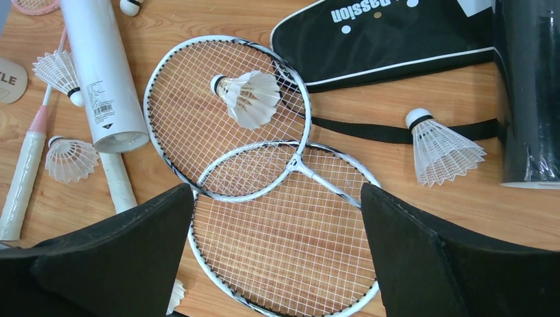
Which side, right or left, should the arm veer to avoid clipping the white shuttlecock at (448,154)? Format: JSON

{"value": "left"}

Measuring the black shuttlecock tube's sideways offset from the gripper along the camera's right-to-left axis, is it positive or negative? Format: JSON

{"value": "negative"}

